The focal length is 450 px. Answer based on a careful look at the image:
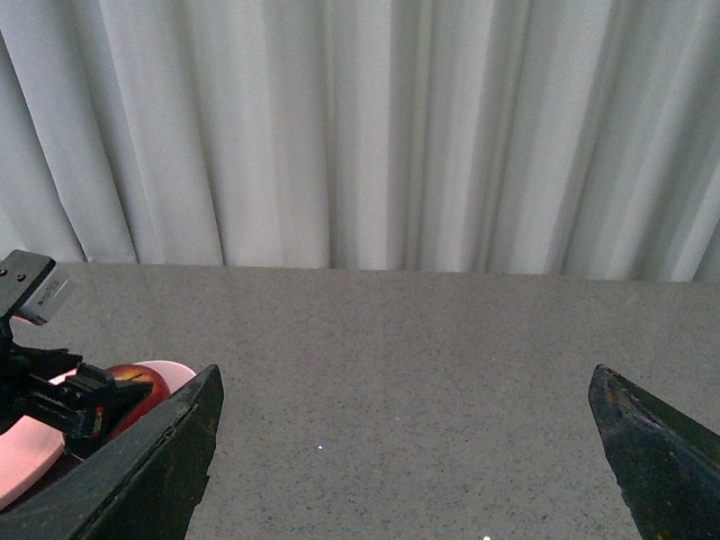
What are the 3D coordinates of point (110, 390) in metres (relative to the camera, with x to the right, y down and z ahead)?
(-0.198, 0.092, 0.353)

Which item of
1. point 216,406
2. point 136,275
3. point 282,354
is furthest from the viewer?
point 136,275

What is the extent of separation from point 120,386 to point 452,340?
0.37 m

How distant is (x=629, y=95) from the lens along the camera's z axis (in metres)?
0.60

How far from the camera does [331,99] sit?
2.023ft

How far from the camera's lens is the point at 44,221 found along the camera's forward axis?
69.7 centimetres

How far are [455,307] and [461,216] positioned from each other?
0.479 ft

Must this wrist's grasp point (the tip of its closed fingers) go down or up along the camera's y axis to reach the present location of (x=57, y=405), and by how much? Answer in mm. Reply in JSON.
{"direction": "down", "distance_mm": 75}

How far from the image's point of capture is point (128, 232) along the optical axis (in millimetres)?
721

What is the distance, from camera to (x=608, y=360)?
20.96 inches

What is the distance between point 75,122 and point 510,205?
0.64 metres

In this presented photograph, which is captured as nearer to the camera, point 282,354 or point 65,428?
point 65,428

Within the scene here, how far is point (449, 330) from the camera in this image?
1.909 feet

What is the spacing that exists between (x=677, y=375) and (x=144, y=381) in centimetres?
57.0

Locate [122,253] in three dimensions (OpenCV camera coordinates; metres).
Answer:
(-0.390, -0.035, 0.728)

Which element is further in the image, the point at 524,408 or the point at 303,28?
the point at 303,28

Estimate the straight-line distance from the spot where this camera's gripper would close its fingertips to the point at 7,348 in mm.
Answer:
328

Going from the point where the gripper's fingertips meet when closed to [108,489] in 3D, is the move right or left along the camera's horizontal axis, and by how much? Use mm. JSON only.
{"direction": "left", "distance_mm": 44}

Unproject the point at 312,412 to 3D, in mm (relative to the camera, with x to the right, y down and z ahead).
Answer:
(-50, 142, 463)

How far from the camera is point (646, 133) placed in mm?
604

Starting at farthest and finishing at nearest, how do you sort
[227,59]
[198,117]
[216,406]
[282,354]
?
[198,117], [227,59], [282,354], [216,406]

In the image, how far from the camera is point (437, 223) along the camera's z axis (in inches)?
28.02

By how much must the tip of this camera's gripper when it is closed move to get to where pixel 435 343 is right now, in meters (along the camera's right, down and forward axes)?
(0.086, 0.063, 0.458)

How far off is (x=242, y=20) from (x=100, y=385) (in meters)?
0.45

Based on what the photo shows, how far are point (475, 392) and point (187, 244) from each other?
0.49 m

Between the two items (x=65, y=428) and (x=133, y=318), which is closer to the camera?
(x=65, y=428)

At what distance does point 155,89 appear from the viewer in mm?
577
